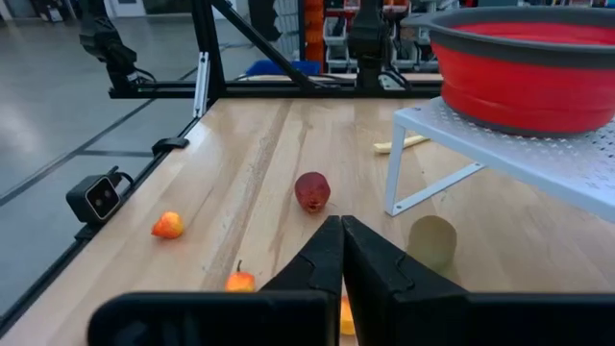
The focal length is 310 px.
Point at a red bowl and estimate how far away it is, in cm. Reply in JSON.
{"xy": [526, 57], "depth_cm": 20.6}
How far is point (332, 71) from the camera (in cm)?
226.8
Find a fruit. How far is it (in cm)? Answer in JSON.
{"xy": [312, 190], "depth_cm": 38.1}
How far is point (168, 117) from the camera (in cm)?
282.8
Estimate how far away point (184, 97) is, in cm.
75.6
